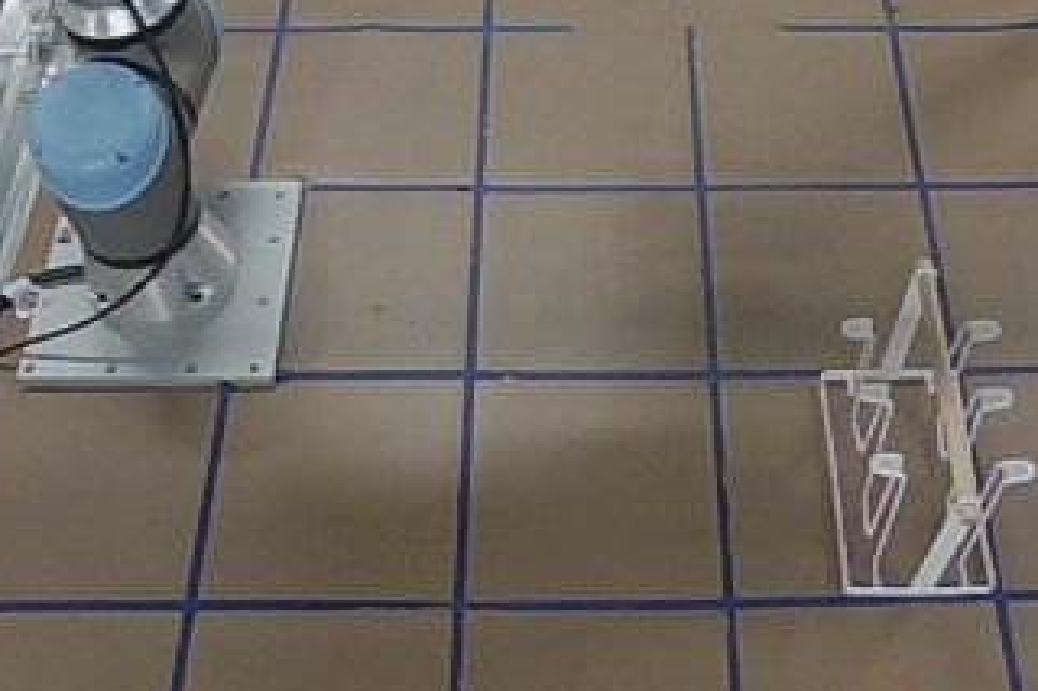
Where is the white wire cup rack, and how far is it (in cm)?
(913, 494), 110.9 cm
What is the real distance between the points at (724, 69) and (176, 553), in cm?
81.1
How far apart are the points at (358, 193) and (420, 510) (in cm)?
39.4
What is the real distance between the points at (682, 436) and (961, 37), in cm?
63.9
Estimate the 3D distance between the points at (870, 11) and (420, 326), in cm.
68.5
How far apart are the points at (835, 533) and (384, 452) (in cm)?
42.9
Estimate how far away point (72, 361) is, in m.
1.18
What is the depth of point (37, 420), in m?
1.15
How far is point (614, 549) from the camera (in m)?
1.09
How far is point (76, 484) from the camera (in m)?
1.12
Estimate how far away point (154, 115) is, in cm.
103.4
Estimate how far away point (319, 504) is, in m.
1.11
